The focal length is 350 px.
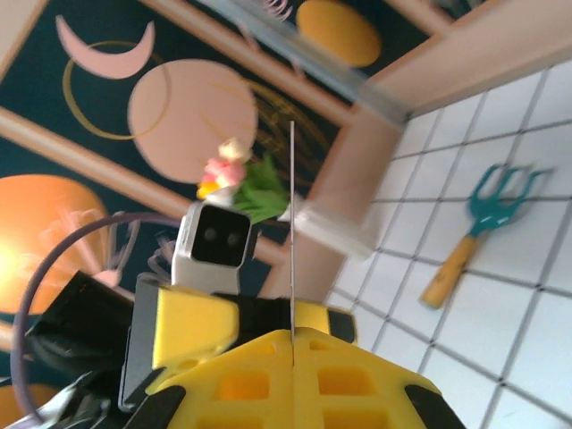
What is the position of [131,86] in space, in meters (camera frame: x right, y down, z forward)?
(-0.298, -0.256, 0.679)

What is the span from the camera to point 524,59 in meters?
0.515

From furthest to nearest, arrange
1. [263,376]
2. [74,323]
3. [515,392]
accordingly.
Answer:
[515,392]
[74,323]
[263,376]

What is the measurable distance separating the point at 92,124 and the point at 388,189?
586mm

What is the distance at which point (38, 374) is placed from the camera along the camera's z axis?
57.2 centimetres

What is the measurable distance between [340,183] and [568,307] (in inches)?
20.81

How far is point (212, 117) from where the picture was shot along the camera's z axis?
723 mm

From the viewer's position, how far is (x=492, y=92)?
1.811 feet

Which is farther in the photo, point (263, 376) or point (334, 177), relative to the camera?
point (334, 177)

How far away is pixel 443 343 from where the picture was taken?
419 mm

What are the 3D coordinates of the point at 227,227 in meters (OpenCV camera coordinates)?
(-0.041, 0.006, 0.246)

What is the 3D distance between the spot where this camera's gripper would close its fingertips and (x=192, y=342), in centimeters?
7.1

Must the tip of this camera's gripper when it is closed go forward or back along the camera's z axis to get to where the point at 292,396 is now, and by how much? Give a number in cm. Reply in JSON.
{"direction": "back", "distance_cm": 3.3}

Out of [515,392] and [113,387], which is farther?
[515,392]

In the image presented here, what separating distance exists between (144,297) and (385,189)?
61.9 centimetres

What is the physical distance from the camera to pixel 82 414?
0.911 feet

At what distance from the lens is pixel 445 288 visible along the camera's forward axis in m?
0.435

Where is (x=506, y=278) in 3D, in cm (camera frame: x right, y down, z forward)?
(24.3, 6.6, 38.5)

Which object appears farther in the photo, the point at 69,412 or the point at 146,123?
the point at 146,123

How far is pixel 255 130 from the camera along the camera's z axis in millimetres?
749

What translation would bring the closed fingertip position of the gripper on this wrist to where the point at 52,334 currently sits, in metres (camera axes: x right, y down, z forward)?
(-0.162, 0.045, 0.146)

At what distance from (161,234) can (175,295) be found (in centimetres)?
58.2

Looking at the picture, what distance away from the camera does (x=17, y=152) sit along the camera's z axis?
632 millimetres

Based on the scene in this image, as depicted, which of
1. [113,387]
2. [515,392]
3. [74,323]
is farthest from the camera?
[515,392]

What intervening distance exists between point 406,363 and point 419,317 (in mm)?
62

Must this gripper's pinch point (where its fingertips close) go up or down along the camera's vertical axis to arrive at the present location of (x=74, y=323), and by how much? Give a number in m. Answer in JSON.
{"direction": "down", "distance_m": 0.039}

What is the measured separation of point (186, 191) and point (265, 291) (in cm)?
26.8
